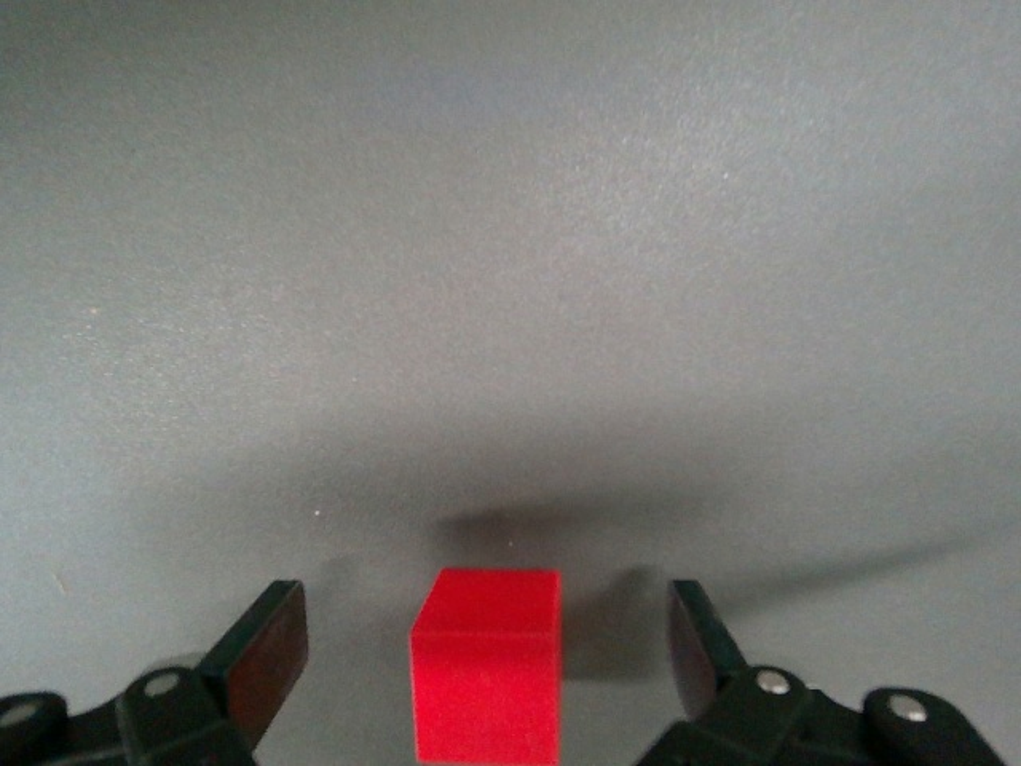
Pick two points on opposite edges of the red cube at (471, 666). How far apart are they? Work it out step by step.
True size ~ 3.2 cm
Edges: (411, 665), (560, 668)
Apparent size = sqrt((560 - 411)**2 + (668 - 665)**2) = 149 px
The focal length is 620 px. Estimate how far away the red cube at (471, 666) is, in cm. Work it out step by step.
Distance = focal length * true size / apparent size = 620 * 3.2 / 149 = 13.3 cm
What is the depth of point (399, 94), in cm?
15.5
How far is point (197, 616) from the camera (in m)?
0.179
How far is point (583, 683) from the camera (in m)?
0.170
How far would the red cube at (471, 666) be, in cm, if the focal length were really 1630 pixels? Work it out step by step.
Distance = focal length * true size / apparent size = 1630 * 3.2 / 149 = 35.0 cm
